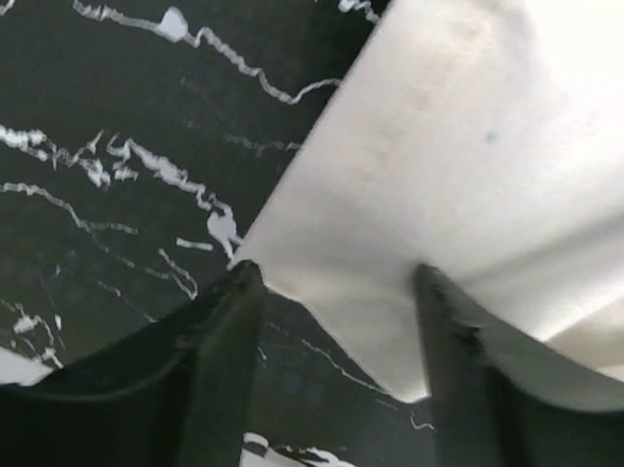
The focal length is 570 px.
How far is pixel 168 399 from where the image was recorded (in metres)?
0.075

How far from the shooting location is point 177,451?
7.9 cm

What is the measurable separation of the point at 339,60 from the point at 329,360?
96 mm

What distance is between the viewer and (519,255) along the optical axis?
0.441ft

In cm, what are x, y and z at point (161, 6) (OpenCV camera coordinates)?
(-3.5, -5.3, 13.1)

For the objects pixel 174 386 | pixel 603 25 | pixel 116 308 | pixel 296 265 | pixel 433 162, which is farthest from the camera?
pixel 116 308

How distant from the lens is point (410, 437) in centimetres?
18.9

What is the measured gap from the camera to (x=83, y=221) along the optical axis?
0.583ft

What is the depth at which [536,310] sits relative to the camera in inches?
5.55

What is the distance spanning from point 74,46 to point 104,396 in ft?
0.363

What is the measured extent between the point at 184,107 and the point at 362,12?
0.173ft

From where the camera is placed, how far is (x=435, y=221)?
0.137m

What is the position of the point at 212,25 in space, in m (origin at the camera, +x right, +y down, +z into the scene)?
(-0.023, -0.048, 0.130)

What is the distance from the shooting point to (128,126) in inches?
6.01

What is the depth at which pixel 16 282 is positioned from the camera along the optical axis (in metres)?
0.203

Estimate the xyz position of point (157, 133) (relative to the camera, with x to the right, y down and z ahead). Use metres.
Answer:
(-0.041, -0.027, 0.151)

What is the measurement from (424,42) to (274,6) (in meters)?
0.035

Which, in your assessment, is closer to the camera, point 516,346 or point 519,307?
point 516,346

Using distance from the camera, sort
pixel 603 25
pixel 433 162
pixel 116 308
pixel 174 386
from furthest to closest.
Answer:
pixel 116 308 → pixel 433 162 → pixel 603 25 → pixel 174 386

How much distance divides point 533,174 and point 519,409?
72 mm

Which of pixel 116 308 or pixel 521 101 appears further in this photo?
pixel 116 308

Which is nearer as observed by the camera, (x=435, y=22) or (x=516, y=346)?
(x=516, y=346)

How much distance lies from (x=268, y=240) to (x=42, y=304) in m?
0.098
